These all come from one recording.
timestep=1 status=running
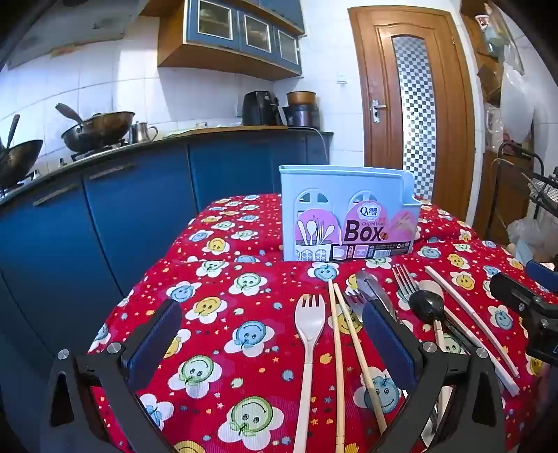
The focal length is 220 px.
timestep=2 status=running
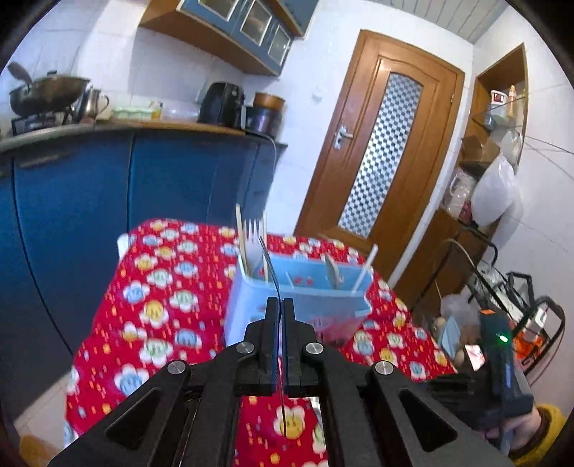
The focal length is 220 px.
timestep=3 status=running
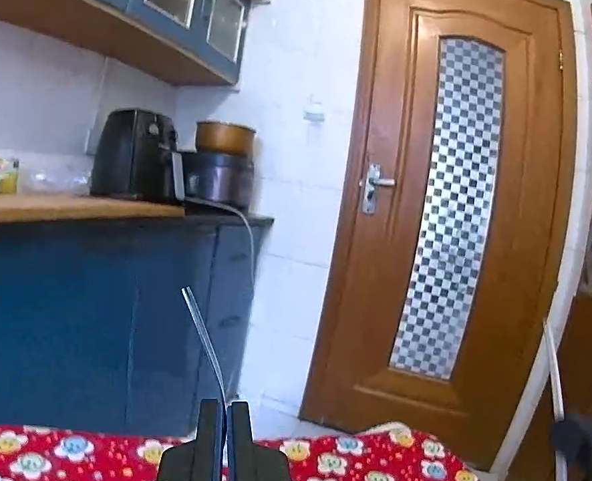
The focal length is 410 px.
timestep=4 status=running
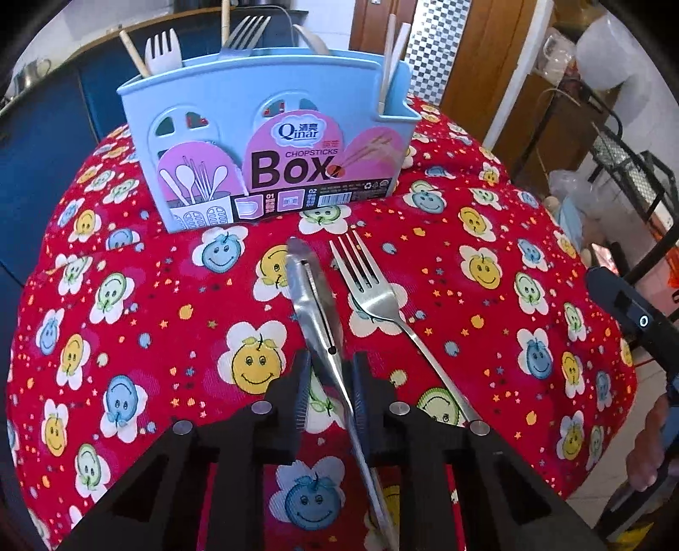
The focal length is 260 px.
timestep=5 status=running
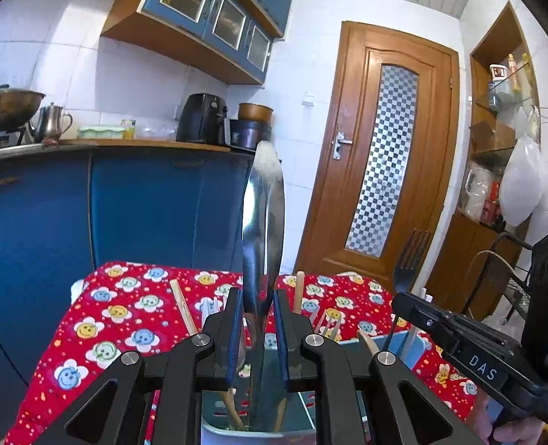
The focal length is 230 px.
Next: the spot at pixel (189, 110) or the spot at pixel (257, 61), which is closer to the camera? The spot at pixel (189, 110)
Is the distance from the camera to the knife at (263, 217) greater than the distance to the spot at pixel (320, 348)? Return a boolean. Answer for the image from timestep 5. True
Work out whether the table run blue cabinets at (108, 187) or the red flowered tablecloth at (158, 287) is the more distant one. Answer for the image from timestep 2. The table run blue cabinets
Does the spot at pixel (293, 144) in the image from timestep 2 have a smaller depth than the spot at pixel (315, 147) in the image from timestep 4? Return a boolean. False
